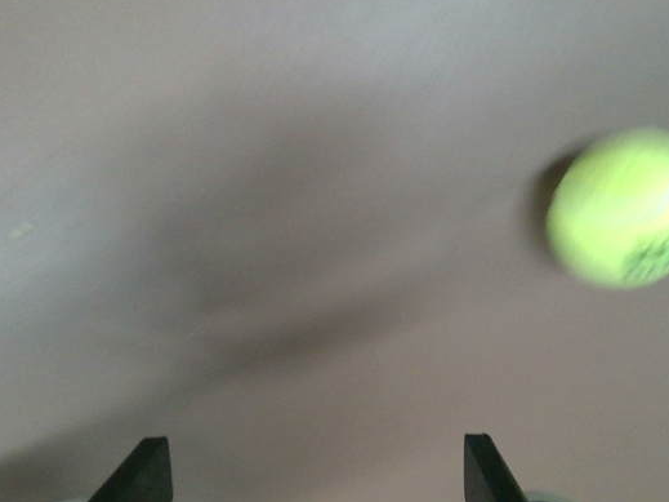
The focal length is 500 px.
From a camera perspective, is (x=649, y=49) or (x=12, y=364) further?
(x=12, y=364)

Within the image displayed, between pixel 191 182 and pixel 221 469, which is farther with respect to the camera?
pixel 221 469

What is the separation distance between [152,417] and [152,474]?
0.202 metres

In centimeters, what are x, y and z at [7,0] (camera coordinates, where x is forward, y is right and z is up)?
(24.8, -15.9, 12.1)

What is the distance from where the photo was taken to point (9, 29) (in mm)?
252

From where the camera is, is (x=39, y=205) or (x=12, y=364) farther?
(x=12, y=364)

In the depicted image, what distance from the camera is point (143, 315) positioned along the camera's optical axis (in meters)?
0.299

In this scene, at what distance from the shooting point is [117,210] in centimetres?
28.0

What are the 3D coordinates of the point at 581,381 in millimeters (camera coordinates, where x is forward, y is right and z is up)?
(308, 157, -83)

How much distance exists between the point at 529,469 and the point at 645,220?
7.70 inches

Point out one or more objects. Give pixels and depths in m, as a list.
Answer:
- brown table (130, 106): 0.262 m
- tennis ball (632, 208): 0.221 m

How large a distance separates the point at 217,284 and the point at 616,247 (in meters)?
0.210

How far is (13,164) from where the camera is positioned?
0.273m

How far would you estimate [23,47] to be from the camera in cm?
25.5

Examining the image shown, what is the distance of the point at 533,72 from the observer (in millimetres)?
253

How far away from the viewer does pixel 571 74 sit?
253mm

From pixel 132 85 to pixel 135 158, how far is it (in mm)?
37

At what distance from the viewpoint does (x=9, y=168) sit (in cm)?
27.4
